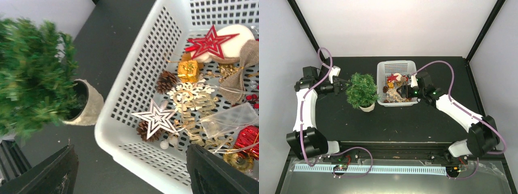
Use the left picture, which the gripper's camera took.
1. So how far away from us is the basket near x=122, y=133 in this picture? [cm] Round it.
I'd say 28 cm.
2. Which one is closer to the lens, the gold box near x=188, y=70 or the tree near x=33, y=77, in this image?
I'd say the tree.
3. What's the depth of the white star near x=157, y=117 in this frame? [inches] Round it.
That's 12 in.
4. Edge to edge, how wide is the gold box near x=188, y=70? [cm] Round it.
Approximately 4 cm.
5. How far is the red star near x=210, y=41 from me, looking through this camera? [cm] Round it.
It's roughly 30 cm from the lens.
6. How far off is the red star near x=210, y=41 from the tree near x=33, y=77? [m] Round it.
Around 0.31 m, point to point.
